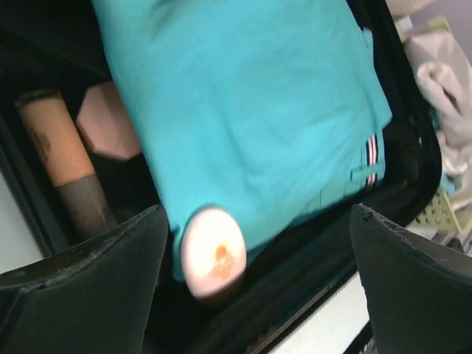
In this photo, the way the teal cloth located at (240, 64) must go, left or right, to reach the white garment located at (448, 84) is right.
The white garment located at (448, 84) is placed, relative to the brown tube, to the right in this shot.
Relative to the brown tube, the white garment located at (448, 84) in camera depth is farther.
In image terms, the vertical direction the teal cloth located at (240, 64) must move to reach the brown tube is down.
